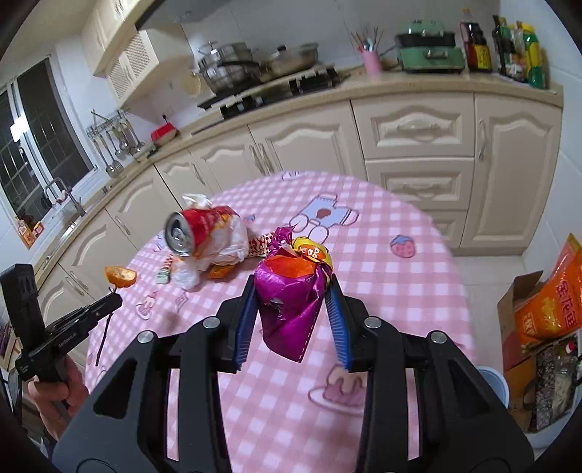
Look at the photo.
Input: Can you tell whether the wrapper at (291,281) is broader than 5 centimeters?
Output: no
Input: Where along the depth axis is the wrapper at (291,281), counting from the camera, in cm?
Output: Somewhere near 10.2 centimeters.
